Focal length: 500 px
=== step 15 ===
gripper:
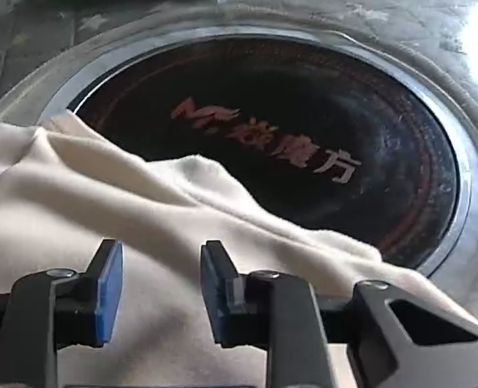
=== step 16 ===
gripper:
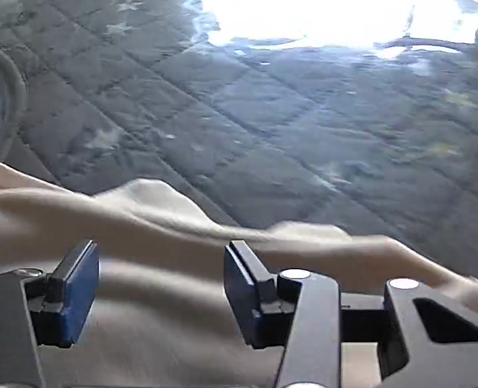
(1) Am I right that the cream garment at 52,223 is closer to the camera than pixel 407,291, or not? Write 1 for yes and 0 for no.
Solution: 0
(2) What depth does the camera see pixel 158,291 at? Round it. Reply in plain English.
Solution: Roughly 7 in from the viewpoint.
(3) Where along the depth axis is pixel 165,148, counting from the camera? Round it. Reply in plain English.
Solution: That's 11 in.
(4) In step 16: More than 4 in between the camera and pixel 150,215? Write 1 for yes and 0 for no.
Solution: 1
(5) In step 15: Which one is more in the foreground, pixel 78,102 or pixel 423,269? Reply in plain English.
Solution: Pixel 423,269, I think.
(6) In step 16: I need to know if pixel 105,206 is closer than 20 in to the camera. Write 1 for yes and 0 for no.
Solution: 1
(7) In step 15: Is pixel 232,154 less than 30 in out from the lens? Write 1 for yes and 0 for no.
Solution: 1
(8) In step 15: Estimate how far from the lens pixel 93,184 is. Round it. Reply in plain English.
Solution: About 8 in from the camera.
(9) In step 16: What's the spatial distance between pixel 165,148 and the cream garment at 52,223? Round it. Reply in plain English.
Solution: Somewhere around 4 in.
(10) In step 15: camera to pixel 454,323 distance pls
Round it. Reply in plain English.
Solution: Estimated at 3 in.
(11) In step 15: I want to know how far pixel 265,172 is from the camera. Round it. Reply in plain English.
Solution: Its depth is about 10 in.
